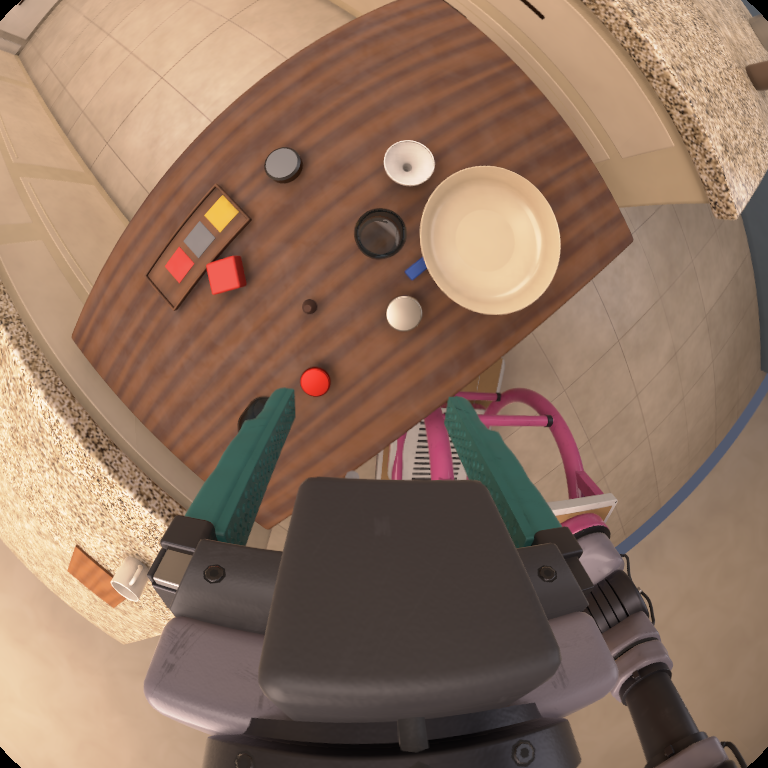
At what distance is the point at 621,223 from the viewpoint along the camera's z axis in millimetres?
469

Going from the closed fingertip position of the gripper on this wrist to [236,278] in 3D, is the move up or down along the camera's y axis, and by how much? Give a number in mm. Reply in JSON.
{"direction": "up", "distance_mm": 181}

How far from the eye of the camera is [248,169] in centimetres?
41.6

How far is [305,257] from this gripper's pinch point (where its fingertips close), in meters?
0.403

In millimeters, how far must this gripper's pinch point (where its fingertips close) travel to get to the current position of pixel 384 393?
413

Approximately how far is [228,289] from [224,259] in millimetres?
50

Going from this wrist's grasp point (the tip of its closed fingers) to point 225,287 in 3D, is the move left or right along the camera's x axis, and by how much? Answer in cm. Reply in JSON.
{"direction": "left", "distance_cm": 25.1}

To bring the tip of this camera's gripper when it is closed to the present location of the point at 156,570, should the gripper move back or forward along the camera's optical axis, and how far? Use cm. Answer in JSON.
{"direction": "back", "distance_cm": 11.7}

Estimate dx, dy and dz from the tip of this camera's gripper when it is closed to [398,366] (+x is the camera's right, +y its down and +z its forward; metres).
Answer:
(0.032, -0.043, 0.395)

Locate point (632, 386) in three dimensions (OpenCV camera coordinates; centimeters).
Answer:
(153.7, 1.5, 155.4)

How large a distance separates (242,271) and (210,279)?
2.21 inches

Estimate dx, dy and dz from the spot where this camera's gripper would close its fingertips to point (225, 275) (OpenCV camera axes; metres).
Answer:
(-0.250, -0.188, 0.283)

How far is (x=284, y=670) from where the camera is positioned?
0.77 inches

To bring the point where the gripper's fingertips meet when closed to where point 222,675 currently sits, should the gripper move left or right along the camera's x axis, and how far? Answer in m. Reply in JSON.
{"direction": "left", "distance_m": 0.018}

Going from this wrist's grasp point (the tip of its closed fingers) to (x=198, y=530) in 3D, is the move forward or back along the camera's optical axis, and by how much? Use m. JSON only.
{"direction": "back", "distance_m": 0.103}

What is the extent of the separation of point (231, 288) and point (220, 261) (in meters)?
0.050

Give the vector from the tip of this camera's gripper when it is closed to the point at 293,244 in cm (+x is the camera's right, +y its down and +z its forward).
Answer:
(-14.2, -24.1, 30.6)

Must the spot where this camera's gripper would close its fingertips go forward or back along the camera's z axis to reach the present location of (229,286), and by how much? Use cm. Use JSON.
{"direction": "forward", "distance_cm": 29.0}

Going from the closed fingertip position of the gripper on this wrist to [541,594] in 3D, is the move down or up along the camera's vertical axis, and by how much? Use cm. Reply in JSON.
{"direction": "down", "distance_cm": 2.9}

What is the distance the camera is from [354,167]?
0.431 m
